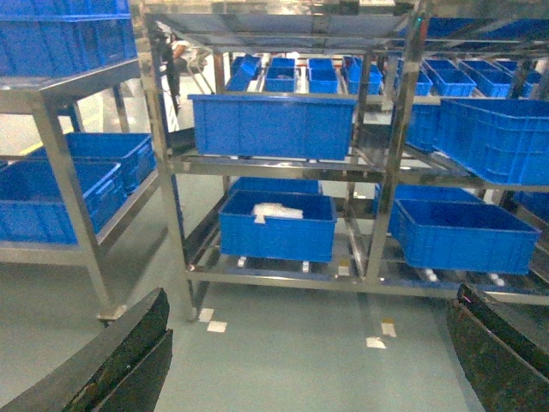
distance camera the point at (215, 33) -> 107.2 cm
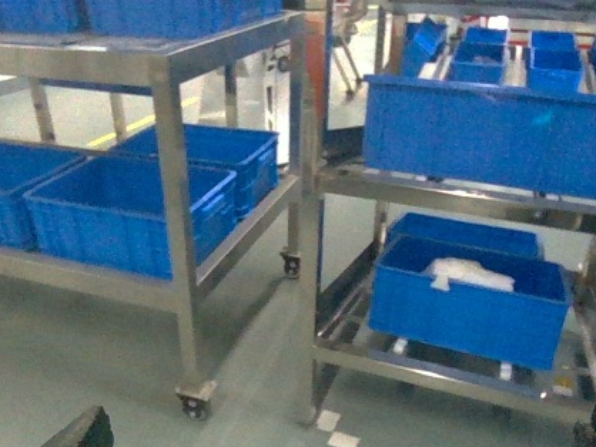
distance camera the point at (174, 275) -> 125.8 cm
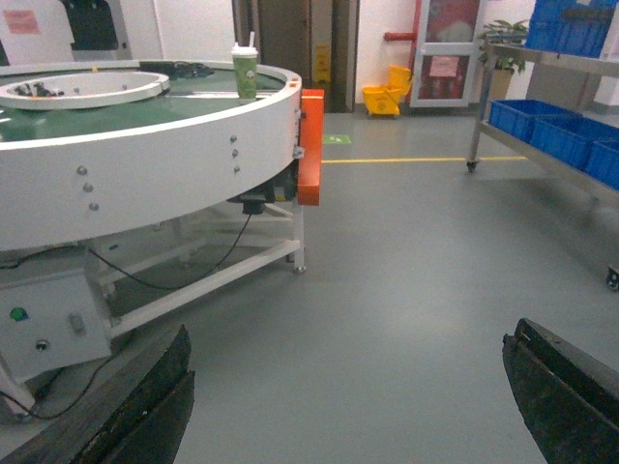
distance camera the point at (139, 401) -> 7.6 cm
